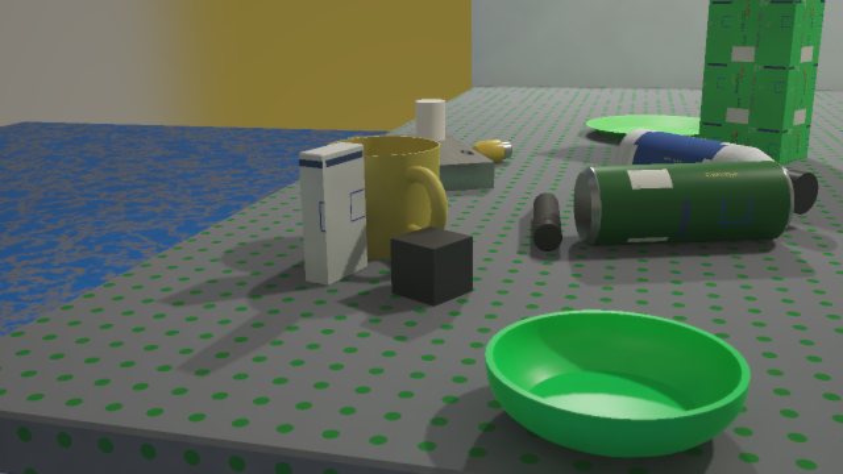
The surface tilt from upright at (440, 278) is 0 deg.
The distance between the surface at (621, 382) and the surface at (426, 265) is 13.6 centimetres.
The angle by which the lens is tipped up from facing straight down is 74 deg.
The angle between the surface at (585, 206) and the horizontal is 90 deg.
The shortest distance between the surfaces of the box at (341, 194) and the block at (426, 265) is 3.9 centimetres.
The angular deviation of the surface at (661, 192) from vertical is 30 deg.
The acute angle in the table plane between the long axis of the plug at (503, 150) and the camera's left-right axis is 30 deg.
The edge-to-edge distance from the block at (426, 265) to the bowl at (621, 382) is 9.4 centimetres.
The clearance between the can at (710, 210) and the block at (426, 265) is 10.4 centimetres.
